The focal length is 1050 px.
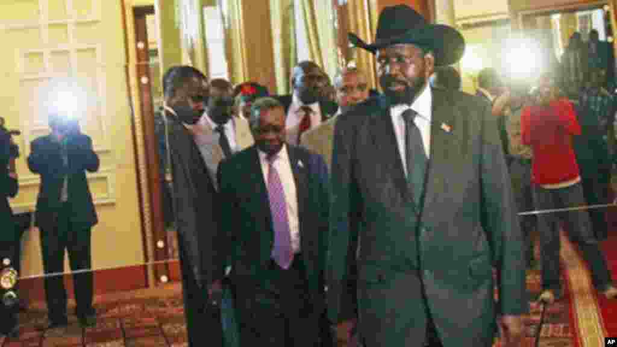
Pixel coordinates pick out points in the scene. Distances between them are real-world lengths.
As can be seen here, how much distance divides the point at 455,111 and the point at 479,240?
0.40 meters

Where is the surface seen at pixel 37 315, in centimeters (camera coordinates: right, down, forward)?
(-128, 67, 496)

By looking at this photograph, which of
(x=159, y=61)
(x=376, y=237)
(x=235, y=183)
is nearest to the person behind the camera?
(x=376, y=237)

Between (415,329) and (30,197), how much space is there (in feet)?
7.84

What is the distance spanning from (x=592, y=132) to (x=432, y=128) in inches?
109

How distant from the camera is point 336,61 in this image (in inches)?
227

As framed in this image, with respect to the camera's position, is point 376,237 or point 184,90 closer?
point 376,237

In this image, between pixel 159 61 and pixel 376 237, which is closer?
pixel 376 237

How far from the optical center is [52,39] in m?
5.18

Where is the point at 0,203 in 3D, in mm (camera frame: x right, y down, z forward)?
(-1409, 139, 4828)

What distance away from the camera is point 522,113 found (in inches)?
224

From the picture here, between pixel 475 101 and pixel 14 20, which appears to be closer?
pixel 475 101

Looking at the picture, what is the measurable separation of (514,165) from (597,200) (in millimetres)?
491

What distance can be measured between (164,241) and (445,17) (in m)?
2.18

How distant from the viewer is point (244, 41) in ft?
18.6

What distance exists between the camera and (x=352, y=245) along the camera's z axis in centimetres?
324

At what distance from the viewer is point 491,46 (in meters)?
5.89

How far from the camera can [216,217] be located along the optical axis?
465cm

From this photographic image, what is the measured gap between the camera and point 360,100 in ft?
16.9

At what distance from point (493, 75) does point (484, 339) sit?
292 centimetres

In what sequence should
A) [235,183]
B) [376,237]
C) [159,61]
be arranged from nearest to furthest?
[376,237]
[235,183]
[159,61]

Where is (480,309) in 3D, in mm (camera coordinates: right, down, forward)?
(510, 403, 3125)

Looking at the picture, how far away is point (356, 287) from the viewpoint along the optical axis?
10.7ft
